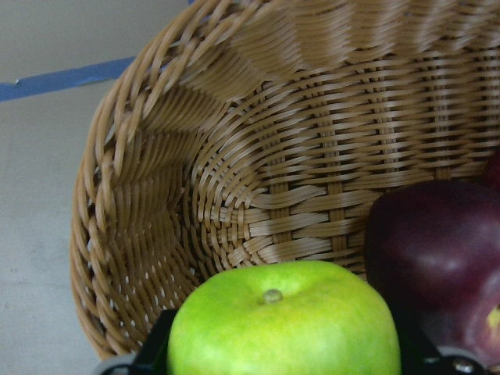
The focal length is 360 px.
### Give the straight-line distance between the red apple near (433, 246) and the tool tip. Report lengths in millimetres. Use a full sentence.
The gap between the jaw tips and the red apple near (433, 246) is about 72 mm.

